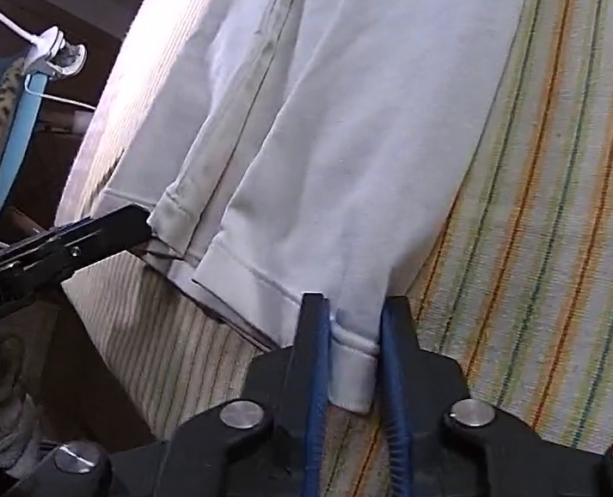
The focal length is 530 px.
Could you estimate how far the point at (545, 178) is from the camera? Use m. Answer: 0.101 m
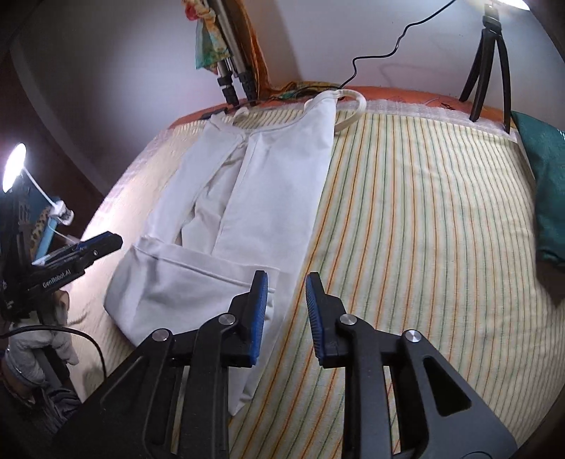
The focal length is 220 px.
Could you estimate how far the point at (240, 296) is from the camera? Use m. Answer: 0.095 m
